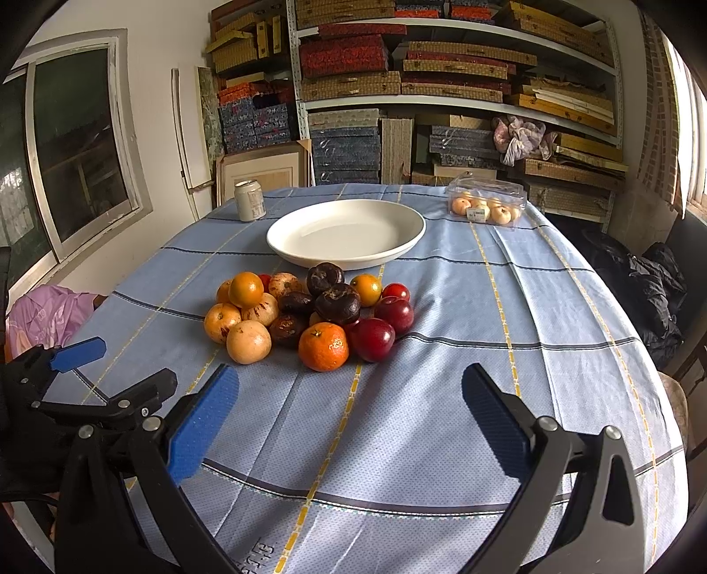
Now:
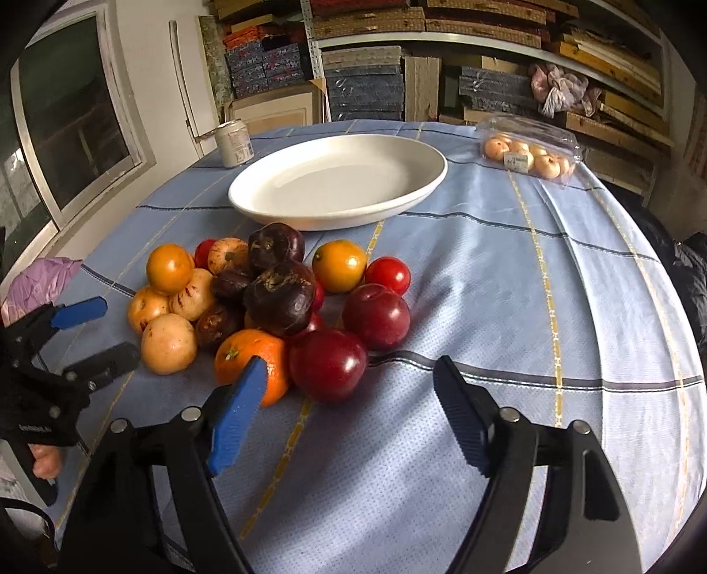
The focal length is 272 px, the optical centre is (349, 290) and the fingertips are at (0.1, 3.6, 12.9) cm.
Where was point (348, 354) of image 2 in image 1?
[385, 331]
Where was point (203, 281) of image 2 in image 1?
[272, 299]
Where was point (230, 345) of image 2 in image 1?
[314, 329]
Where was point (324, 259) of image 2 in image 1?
[359, 284]
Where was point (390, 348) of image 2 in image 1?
[404, 331]
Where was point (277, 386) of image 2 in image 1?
[344, 354]
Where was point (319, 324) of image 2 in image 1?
[362, 320]
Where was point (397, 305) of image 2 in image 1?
[407, 306]
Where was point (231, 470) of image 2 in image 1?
[313, 416]
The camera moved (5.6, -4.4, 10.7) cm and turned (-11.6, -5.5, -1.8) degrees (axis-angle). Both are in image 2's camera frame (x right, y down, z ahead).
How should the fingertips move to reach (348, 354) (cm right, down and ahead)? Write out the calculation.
Match in image 1: (385, 331)
Lens distortion: small
With the camera's turn undone = (385, 331) rotated by (11.6, 5.5, 1.8) degrees = (411, 277)
Shift in y = 277 - 354 = -77 px
Pixels from centre = 277 - 290 = -13 px
Depth = (focal length * move down - pixels from centre * move ahead) / shift = (272 * (-4.4) - (-13) * 10.7) / (-77) = (-1196.8 - (-139.1)) / (-77) = -1057.7 / (-77) = 13.7 cm
Right of the camera = (x - centre x) * depth / focal length = (348 - 349) * 13.7 / 272 = -0.1 cm
Down from the camera = (y - centre y) * depth / focal length = (354 - 290) * 13.7 / 272 = 3.2 cm
Offset = (right, down, depth) - fingertips = (-0.1, 3.2, 13.7) - (0.1, 3.6, 12.9) = (-0.2, -0.4, 0.8) cm
Would the fingertips close on that exact spot? maybe
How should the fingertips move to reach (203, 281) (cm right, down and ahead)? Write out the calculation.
Match in image 1: (272, 299)
Lens distortion: too large to triangulate
Estimated depth: about 18.9 cm
Right of the camera: about -11.2 cm
Down from the camera: about -0.8 cm
Offset = (right, down, depth) - fingertips = (-11.2, -0.8, 18.9) - (0.1, 3.6, 12.9) = (-11.3, -4.4, 6.0) cm
Would the fingertips close on that exact spot? no
